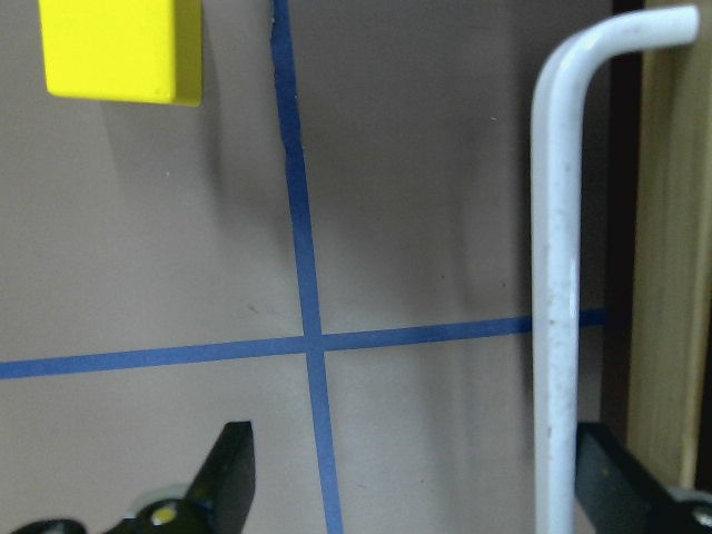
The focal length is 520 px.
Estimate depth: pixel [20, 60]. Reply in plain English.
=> The camera sees pixel [20, 60] at a depth of 0.241 m.
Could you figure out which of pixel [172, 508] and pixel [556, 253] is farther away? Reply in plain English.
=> Between pixel [172, 508] and pixel [556, 253], the object deeper in the scene is pixel [556, 253].
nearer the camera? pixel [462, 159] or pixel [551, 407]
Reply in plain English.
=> Depth-wise, of pixel [462, 159] and pixel [551, 407], the nearer is pixel [551, 407].
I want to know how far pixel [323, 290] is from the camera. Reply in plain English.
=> From the lens, pixel [323, 290] is about 0.287 m away.
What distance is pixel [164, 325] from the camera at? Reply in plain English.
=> From the lens, pixel [164, 325] is about 0.285 m away.
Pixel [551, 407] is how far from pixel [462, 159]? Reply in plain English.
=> Pixel [462, 159] and pixel [551, 407] are 0.163 m apart.
